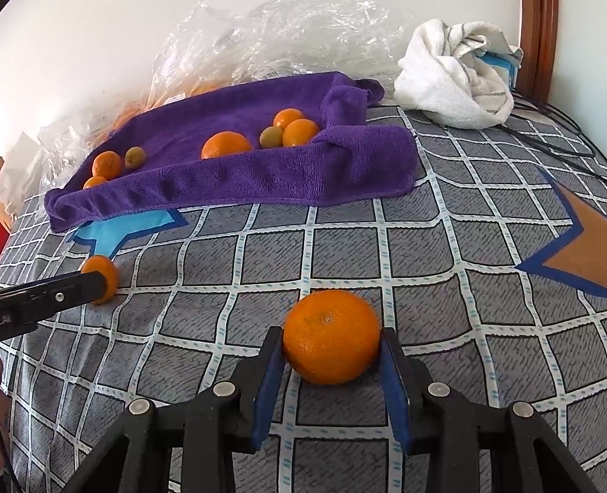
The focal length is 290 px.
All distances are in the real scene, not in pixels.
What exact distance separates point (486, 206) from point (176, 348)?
0.206 metres

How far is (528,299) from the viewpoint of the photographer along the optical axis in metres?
0.112

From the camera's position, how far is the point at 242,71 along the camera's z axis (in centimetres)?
38.4

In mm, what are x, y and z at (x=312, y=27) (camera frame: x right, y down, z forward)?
(3, -327, 338)

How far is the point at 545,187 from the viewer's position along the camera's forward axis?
162 mm

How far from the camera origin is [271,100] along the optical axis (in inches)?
13.13

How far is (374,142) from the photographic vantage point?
0.562 feet

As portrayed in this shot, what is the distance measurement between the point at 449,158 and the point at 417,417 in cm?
20.5

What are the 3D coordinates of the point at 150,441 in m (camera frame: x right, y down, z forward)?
(-0.041, 0.049, 0.054)

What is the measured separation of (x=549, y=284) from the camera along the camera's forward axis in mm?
114

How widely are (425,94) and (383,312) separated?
0.719 feet

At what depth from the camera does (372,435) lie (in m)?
0.091

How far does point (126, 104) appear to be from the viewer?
41.4 cm

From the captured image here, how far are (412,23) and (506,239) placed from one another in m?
0.388

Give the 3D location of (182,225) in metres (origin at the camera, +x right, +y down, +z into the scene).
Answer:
(-0.094, -0.017, 0.210)

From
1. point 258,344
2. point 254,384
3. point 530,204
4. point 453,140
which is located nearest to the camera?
point 254,384

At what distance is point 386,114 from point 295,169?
0.495 feet

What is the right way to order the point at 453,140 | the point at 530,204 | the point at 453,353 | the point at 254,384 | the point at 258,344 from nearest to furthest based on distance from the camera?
the point at 254,384 → the point at 453,353 → the point at 258,344 → the point at 530,204 → the point at 453,140

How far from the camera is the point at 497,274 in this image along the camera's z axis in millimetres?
125

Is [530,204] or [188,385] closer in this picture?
[188,385]

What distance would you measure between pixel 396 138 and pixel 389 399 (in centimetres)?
15.4

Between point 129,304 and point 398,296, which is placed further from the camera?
point 129,304

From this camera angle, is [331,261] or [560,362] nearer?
[560,362]
